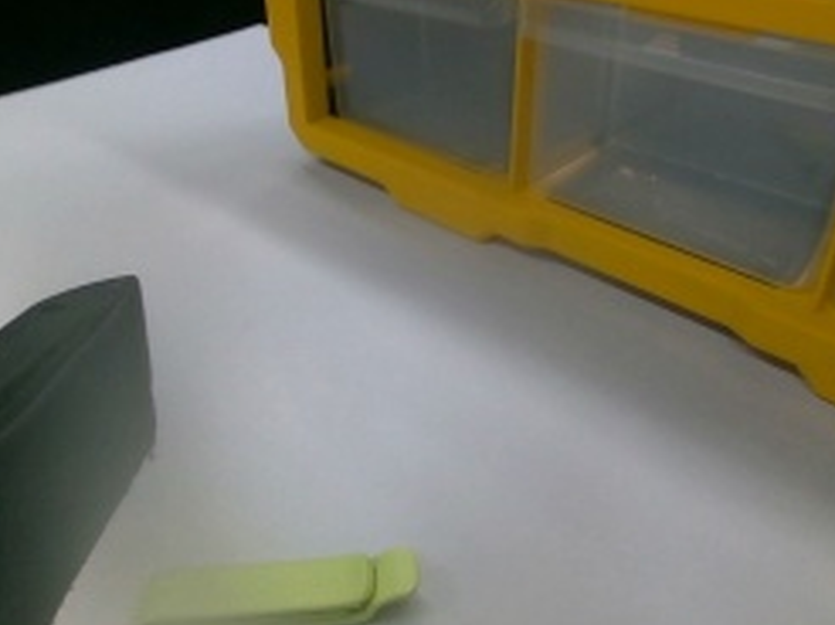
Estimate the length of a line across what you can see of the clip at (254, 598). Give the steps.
Physical span ≈ 6.5 cm
Endpoints: (139, 609), (419, 584)
Apparent span = √((419 − 139)² + (609 − 584)²) = 281 px
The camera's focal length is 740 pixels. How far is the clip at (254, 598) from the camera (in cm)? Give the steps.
Distance = focal length × physical span ÷ apparent span = 740 × 6.5 ÷ 281 = 17.1 cm
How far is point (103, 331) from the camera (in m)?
0.079
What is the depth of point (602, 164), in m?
0.274
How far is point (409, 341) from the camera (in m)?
0.260
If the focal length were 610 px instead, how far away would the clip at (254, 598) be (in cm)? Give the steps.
Distance = focal length × physical span ÷ apparent span = 610 × 6.5 ÷ 281 = 14.1 cm
